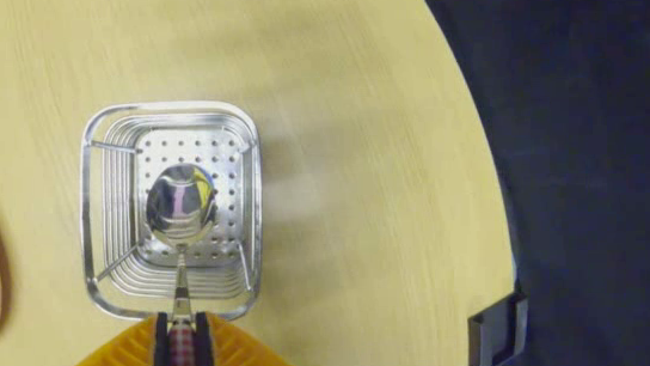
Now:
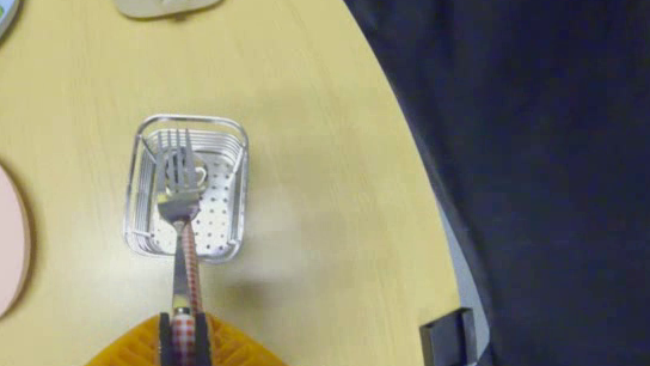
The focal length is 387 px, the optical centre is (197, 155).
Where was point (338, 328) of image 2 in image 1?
[378, 328]
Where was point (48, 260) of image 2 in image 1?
[23, 273]
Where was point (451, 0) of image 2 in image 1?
out of view
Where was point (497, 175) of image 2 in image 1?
[522, 107]
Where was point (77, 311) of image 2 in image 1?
[69, 330]
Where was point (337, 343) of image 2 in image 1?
[376, 344]
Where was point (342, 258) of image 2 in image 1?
[382, 247]
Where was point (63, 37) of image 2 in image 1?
out of view
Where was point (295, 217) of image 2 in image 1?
[323, 199]
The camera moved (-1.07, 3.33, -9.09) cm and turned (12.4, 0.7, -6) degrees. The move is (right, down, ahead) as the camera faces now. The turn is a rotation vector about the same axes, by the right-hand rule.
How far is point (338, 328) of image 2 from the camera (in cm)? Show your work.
Match in image 1: (378, 328)
Lens distortion: too large to triangulate
Depth by eye ≈ 28.9 cm
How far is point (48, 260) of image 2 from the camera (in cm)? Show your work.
Match in image 1: (23, 273)
Lens distortion: too large to triangulate
Depth by eye ≈ 32.2 cm
